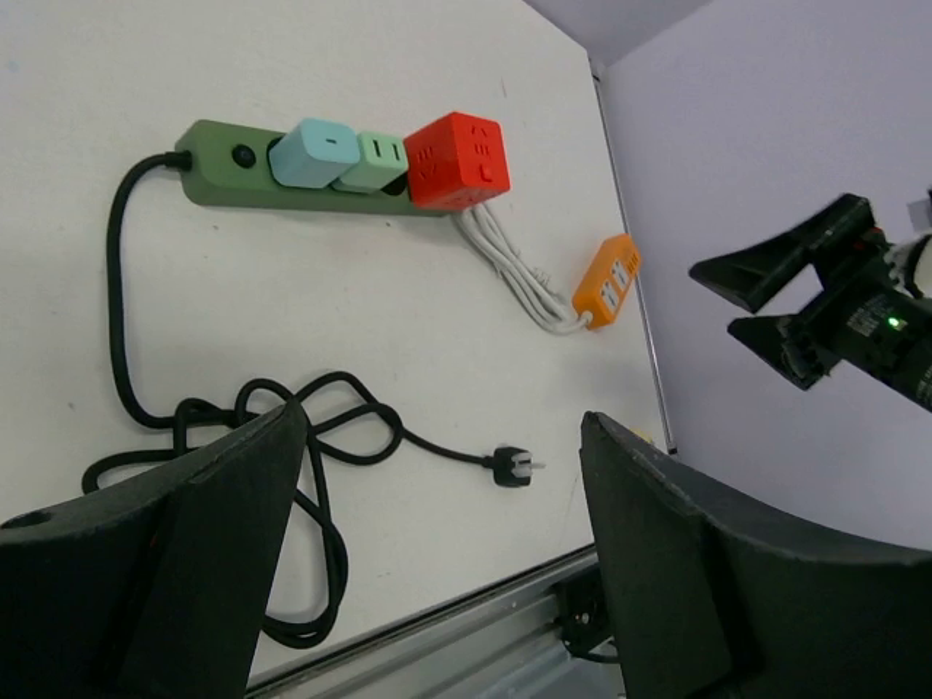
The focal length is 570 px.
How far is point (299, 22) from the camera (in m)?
0.469
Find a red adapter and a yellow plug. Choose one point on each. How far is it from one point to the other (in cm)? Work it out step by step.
Red adapter: pixel (457, 163), depth ≈ 43.2 cm
Yellow plug: pixel (606, 283), depth ≈ 68.9 cm
Difference in the image plane ≈ 18.7 cm
Depth difference = 68.9 - 43.2 = 25.7 cm
Distance = √(difference in the image plane² + depth difference²) = √(18.7² + 25.7²) = 31.8 cm
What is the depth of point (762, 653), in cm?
6.3
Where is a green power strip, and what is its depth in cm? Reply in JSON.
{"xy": [219, 181], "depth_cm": 35.7}
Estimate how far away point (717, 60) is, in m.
0.822
